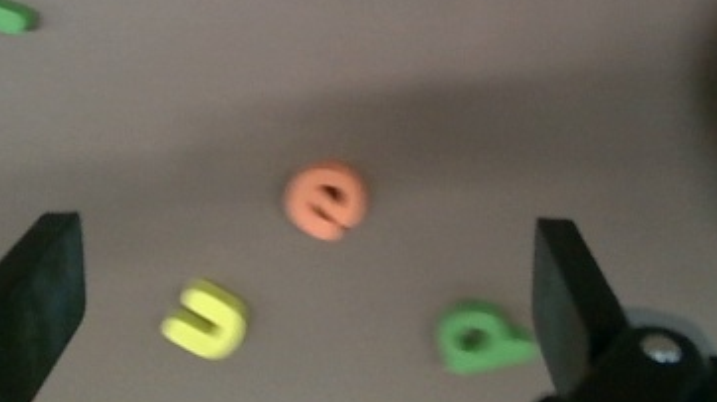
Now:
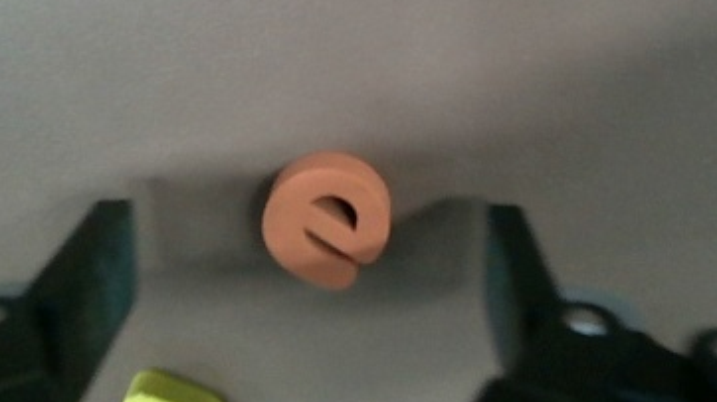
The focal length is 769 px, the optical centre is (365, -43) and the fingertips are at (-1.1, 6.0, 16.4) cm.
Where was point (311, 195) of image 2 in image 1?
[314, 183]
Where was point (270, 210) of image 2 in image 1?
[293, 189]
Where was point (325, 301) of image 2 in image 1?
[322, 248]
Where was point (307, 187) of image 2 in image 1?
[311, 179]
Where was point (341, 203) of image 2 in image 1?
[334, 189]
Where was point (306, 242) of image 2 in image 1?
[311, 210]
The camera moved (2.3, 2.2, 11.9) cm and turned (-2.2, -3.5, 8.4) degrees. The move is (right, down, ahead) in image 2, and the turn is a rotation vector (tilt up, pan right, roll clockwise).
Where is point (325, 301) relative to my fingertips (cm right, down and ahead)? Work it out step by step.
In image 1: (322, 248)
Lens distortion: small
Corrected for the turn = (322, 248) rotated by (2.2, 3.5, -8.4) degrees = (409, 215)
Shift in y = 215 − 301 = -86 px
Pixels from centre = 215 − (-43) = 258 px
Depth = (focal length × move down − pixels from centre × move ahead) / shift = (769 × 2.2 − 258 × 11.9) / (-86) = (1691.8 − 3070.2) / (-86) = -1378.4 / (-86) = 16.0 cm
Right of the camera = (x − centre x) × depth / focal length = (325 − 365) × 16.0 / 769 = -0.8 cm
Down from the camera = (y − centre y) × depth / focal length = (301 − (-43)) × 16.0 / 769 = 7.2 cm
Offset = (right, down, depth) − fingertips = (-0.8, 7.2, 16.0) − (-1.1, 6.0, 16.4) = (0.3, 1.2, -0.4) cm
Between the fingers? maybe
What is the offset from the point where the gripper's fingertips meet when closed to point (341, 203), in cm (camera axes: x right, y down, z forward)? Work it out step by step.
In image 1: (334, 189)
Lens distortion: small
Corrected for the turn = (334, 189) rotated by (2.2, 3.5, -8.4) degrees = (413, 156)
Shift in x = 413 − 341 = 72 px
Pixels from centre = 413 − 365 = 48 px
Depth = (focal length × move right − pixels from centre × move ahead) / shift = (769 × 2.3 − 48 × 11.9) / 72 = (1768.7 − 571.2) / 72 = 1197.5 / 72 = 16.6 cm
Right of the camera = (x − centre x) × depth / focal length = (341 − 365) × 16.6 / 769 = -0.5 cm
Down from the camera = (y − centre y) × depth / focal length = (203 − (-43)) × 16.6 / 769 = 5.3 cm
Offset = (right, down, depth) − fingertips = (-0.5, 5.3, 16.6) − (-1.1, 6.0, 16.4) = (0.6, -0.7, 0.2) cm
Between the fingers? yes
